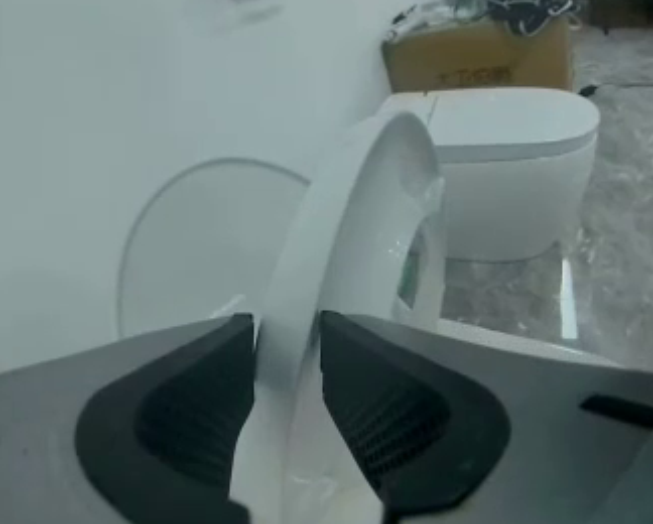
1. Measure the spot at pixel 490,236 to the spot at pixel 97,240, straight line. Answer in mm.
1028 mm
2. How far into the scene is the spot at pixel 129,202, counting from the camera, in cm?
43.4 cm
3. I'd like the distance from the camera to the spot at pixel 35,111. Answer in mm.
269 mm
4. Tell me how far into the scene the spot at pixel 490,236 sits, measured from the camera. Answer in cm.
94.3 cm
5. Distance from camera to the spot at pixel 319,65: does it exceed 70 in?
No
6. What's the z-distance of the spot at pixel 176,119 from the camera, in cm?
46.5 cm
